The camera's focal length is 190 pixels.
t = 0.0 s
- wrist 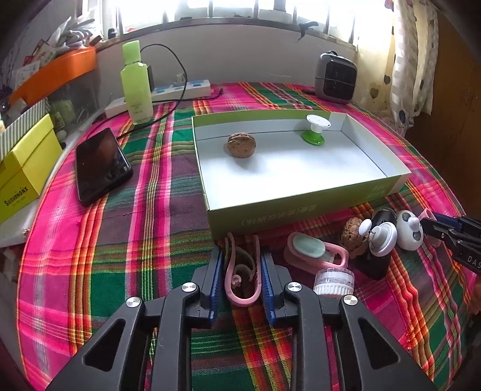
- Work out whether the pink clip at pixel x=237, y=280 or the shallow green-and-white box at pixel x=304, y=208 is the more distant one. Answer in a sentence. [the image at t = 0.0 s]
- Comparing the pink clip at pixel x=237, y=280 with the shallow green-and-white box at pixel x=304, y=208, the object at greater depth is the shallow green-and-white box.
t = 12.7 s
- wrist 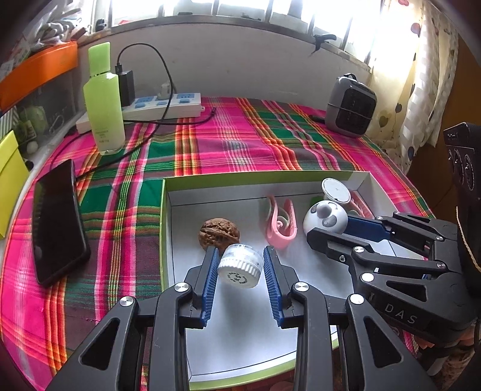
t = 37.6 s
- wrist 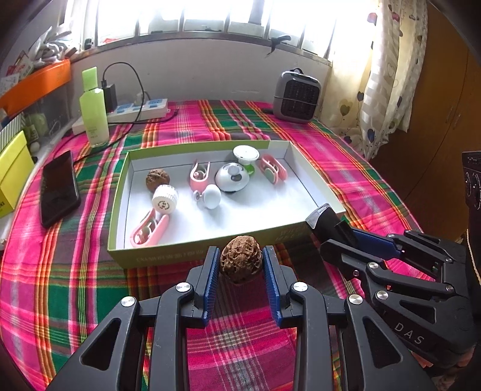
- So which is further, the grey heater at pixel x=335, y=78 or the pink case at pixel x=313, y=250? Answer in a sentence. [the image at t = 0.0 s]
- Of the grey heater at pixel x=335, y=78 and the pink case at pixel x=313, y=250, the more remote from the camera is the grey heater.
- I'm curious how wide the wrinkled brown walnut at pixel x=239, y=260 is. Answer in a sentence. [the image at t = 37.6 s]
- The wrinkled brown walnut at pixel x=239, y=260 has a width of 28 mm.
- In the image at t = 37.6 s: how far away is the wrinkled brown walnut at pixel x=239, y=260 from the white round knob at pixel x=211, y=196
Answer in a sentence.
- In the real scene, the white round knob at pixel x=211, y=196 and the wrinkled brown walnut at pixel x=239, y=260 are separated by 105 mm, point to point.
